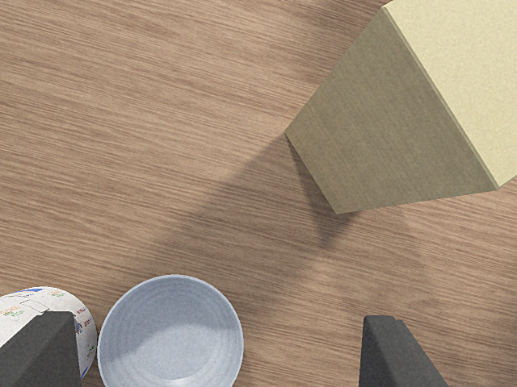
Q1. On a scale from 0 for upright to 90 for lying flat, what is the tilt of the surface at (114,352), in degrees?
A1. 34°

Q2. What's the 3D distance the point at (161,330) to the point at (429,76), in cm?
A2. 21.3 cm

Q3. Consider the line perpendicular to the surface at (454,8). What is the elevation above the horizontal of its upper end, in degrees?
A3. 90°

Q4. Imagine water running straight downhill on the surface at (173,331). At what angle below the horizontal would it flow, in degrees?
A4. 0°

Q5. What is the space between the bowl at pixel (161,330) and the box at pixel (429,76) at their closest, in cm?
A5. 9.0 cm

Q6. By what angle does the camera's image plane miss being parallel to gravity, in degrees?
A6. 81°

